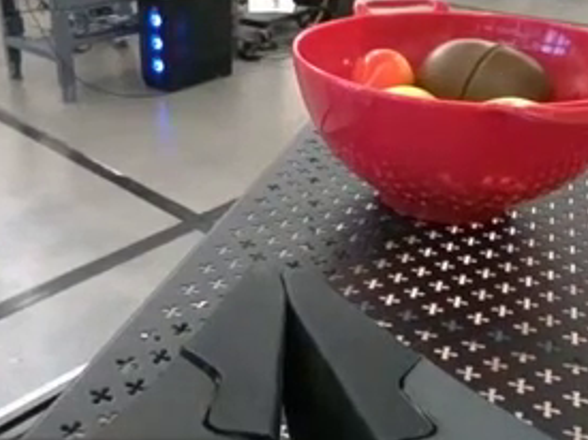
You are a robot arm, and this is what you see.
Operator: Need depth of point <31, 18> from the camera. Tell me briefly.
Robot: It's 393.4 cm away.
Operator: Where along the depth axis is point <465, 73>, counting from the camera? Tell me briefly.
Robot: Its depth is about 33.8 cm.
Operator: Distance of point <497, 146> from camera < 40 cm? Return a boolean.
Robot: true
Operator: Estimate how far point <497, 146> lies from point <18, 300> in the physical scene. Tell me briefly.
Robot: It's about 188.0 cm.
